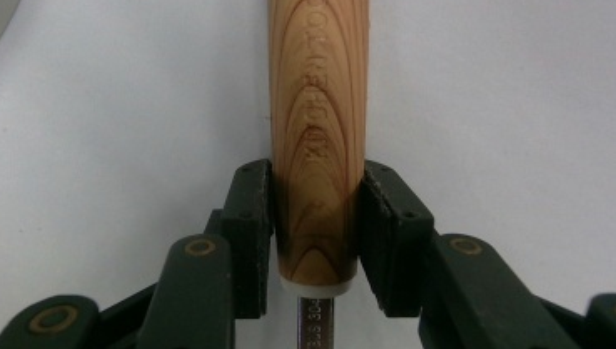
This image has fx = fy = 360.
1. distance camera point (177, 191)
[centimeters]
Estimated at 10.6 centimeters.
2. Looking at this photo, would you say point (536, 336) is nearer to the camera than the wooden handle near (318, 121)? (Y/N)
Y
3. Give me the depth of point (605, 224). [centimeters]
Estimated at 11.2 centimeters.
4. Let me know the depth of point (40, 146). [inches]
Estimated at 4.0 inches.
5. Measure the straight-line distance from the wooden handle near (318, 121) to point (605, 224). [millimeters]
Straight line: 98 millimeters.
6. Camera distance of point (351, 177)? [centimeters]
Around 7.9 centimeters.
